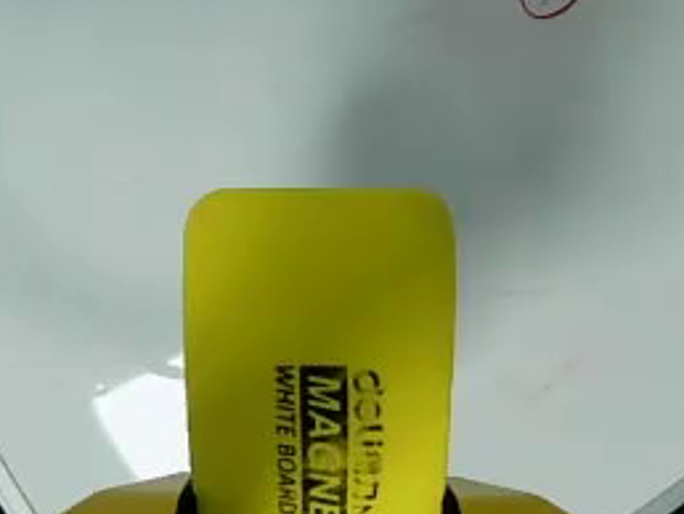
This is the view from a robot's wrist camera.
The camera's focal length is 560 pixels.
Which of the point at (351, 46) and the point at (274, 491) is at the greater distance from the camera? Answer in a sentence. The point at (351, 46) is further.
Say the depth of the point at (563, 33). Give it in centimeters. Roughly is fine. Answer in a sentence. The camera is 23 cm from the point at (563, 33).
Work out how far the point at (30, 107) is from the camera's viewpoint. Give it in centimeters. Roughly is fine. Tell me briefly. 21 cm from the camera.
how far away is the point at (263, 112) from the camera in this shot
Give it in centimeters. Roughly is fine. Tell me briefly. 22 cm or so.
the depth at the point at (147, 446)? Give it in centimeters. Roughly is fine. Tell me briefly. Roughly 23 cm from the viewpoint.
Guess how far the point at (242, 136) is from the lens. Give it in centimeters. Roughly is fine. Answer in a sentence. The point at (242, 136) sits about 22 cm away.
